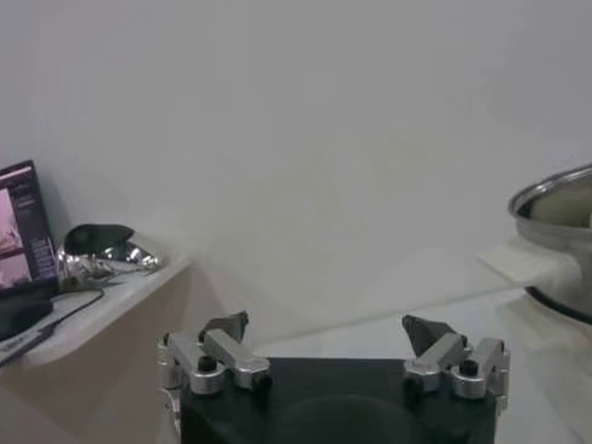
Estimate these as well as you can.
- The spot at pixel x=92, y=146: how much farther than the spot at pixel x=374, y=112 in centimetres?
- 10.0 cm.
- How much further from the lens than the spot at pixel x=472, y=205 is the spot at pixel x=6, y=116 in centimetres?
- 12.0 cm.
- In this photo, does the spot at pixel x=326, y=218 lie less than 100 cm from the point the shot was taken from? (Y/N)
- Y.
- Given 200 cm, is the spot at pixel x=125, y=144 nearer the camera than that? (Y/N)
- Y.
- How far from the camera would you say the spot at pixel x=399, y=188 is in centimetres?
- 67.9 cm.
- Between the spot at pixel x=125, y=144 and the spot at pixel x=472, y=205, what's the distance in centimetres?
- 63.3 cm.
